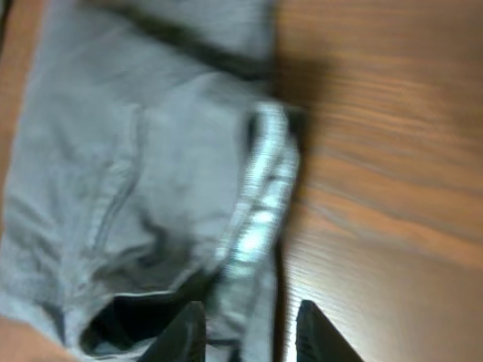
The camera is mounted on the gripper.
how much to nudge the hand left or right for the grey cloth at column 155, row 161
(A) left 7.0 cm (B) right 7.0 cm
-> A
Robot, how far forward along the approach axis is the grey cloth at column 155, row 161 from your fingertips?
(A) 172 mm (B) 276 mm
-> A
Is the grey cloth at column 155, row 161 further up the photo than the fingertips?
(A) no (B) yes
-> B
